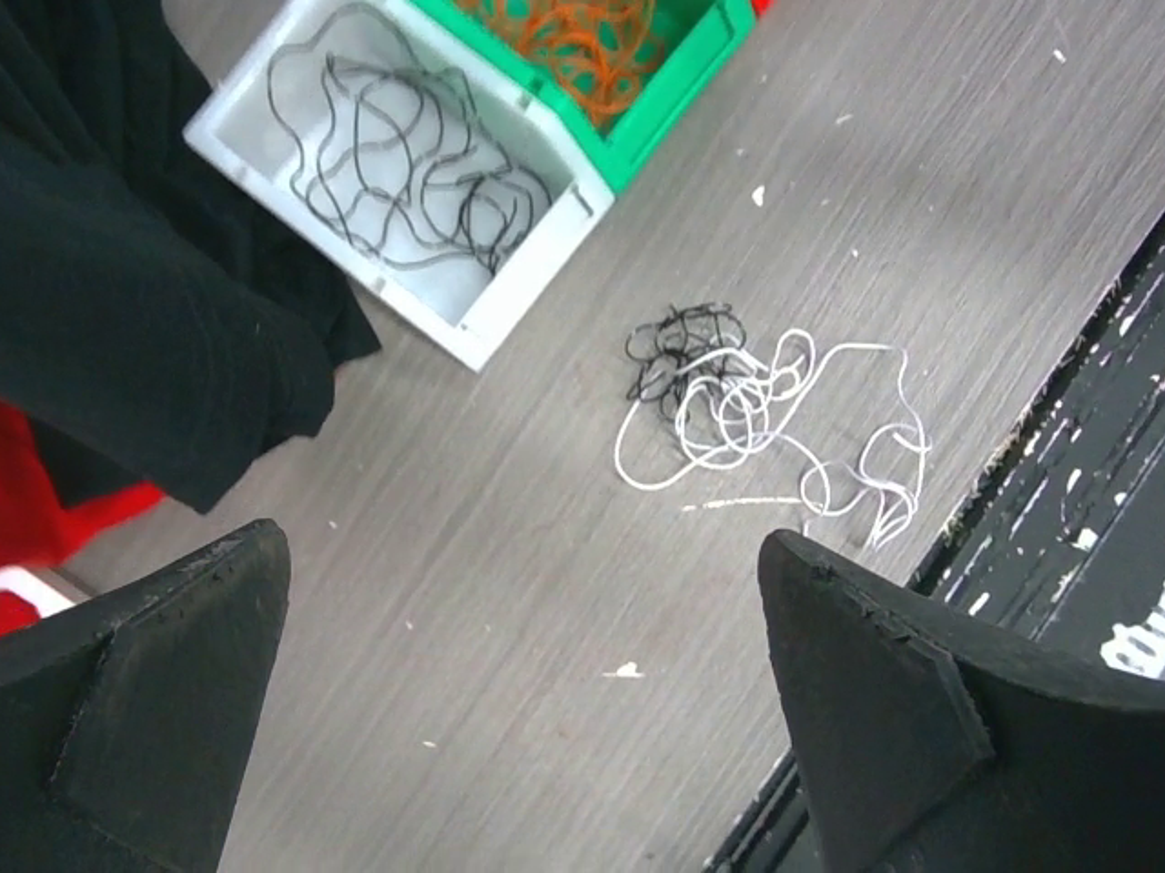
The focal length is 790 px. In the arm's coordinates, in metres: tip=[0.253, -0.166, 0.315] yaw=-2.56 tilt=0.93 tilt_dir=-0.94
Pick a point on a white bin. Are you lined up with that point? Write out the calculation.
White bin: at (466, 304)
Where the gripper would land, going straight down: (559, 500)
Offset right in the image ~ -0.053 m
Offset up in the image ~ 0.111 m
Image right, in the arm's axes = (cos(yaw), sin(yaw)) = (cos(-2.56), sin(-2.56)) = (-0.836, -0.549)
Image up, in the arm's axes = (-sin(yaw), cos(yaw)) = (0.549, -0.836)
Move = offset right * image right + offset up * image up = -0.053 * (-0.836, -0.549) + 0.111 * (0.549, -0.836) = (0.105, -0.064) m
New position = tip + move = (0.253, -0.166) + (0.105, -0.064) = (0.358, -0.230) m
Length of the move = sqrt(0.105**2 + (-0.064)**2) = 0.123 m
Lined up (within 0.02 m)? 0.123 >= 0.02, so no
